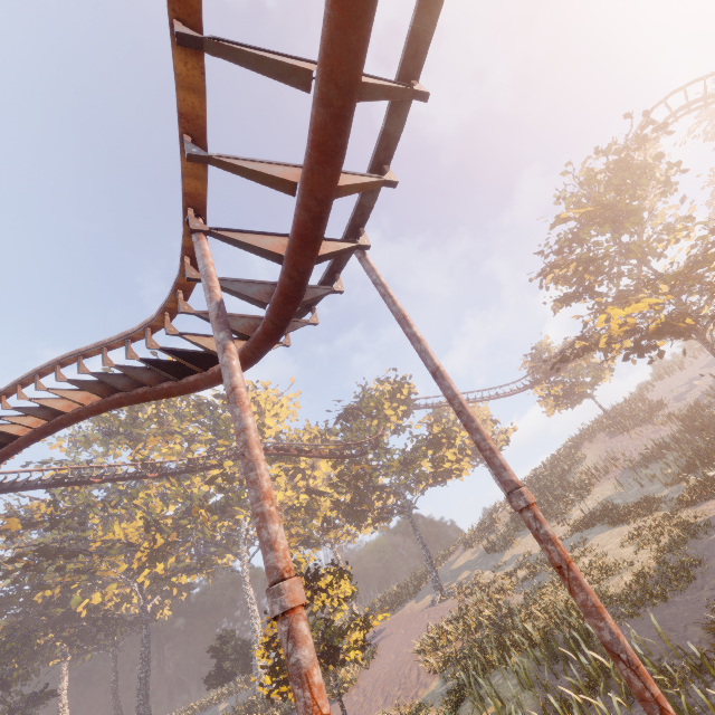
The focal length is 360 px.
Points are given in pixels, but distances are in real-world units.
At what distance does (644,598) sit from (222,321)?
1708 cm

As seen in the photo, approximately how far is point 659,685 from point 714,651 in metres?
1.51

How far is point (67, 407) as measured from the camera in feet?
30.0

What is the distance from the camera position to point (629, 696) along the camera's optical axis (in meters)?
8.82

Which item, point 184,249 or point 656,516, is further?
point 656,516

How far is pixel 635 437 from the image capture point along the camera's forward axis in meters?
32.7

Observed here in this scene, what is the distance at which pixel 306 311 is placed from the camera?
662cm

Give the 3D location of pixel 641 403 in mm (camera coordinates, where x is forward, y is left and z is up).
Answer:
(38469, -30595, -4989)

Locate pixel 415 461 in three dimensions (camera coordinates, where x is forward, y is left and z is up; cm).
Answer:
(3441, -554, -1005)

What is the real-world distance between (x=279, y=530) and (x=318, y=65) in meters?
3.29

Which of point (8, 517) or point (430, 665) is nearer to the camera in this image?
point (430, 665)

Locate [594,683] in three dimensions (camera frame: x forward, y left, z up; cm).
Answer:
(994, -660, -905)

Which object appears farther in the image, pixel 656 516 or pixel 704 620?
pixel 656 516

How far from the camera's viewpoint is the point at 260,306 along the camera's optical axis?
15.9 feet

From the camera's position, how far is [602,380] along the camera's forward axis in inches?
1560

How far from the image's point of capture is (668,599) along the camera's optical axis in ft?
38.2

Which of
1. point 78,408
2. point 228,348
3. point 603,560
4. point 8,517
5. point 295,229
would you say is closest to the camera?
point 228,348

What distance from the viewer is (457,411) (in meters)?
3.54

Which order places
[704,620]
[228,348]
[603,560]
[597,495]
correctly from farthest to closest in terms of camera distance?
[597,495]
[603,560]
[704,620]
[228,348]

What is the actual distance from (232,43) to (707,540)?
2021cm

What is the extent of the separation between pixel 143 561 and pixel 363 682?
2542cm

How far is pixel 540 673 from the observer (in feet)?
39.3

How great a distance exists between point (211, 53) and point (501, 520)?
45.8m
